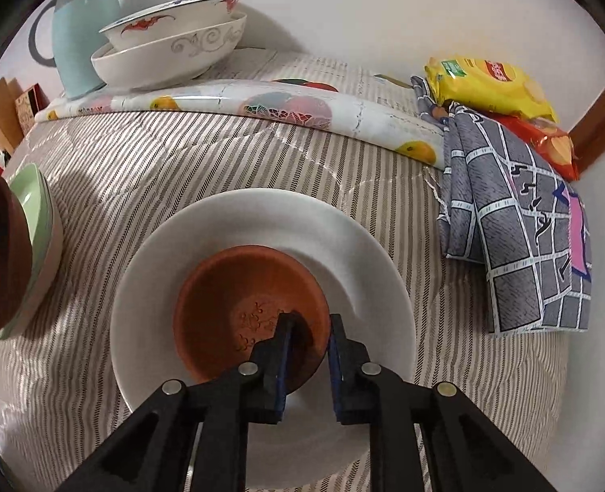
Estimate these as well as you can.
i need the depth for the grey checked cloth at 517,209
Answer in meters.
I'd estimate 0.122 meters.
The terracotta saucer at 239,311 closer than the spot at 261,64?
Yep.
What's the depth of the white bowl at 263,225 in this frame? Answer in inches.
It's roughly 4.4 inches from the lens.
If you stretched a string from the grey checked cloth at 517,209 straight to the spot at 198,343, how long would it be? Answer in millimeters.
It comes to 209 millimeters.
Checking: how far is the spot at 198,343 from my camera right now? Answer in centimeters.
About 10.0 centimeters from the camera.
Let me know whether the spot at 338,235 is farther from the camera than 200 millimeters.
Nope.
